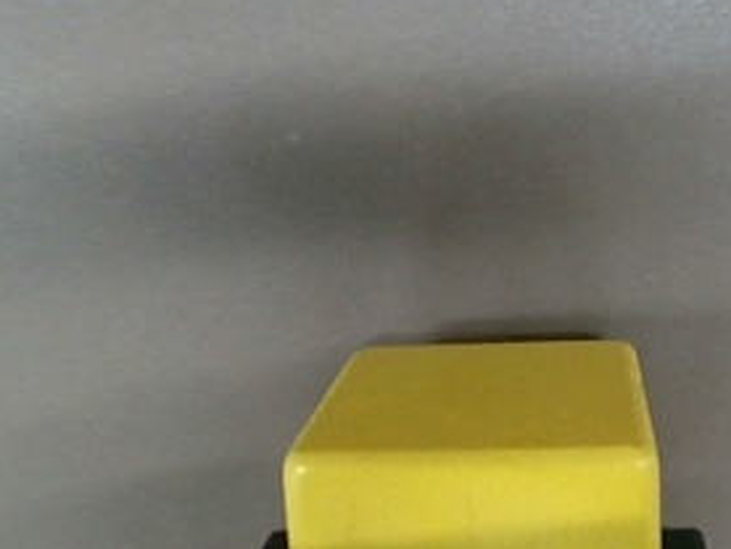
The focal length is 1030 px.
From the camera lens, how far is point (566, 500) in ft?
0.432

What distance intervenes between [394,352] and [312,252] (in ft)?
0.086

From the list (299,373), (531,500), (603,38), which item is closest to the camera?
(531,500)

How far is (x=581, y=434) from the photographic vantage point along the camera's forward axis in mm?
137

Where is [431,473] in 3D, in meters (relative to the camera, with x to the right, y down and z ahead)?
(0.009, 0.026, 0.135)

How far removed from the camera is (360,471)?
5.42 inches

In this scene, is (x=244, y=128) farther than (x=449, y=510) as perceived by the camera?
Yes

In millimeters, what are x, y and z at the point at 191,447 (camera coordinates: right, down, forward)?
(-32, 33, 208)

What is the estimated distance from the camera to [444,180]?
0.186 meters

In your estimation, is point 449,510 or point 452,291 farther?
point 452,291

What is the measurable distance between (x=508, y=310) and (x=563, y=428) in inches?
2.04

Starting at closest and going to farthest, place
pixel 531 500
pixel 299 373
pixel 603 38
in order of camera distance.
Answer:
pixel 531 500 < pixel 603 38 < pixel 299 373

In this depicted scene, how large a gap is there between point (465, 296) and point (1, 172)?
89mm

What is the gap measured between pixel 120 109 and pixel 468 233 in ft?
0.221

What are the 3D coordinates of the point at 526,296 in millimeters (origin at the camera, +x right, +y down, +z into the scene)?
(30, 4, 187)

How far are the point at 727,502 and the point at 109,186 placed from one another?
0.130 meters

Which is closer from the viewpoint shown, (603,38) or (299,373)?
(603,38)

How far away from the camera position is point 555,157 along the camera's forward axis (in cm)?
18.0

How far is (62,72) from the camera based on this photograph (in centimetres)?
19.6

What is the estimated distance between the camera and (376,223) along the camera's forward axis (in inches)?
7.49

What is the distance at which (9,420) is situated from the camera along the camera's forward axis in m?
0.215

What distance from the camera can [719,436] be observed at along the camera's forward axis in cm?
18.5

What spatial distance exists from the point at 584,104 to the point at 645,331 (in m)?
0.043
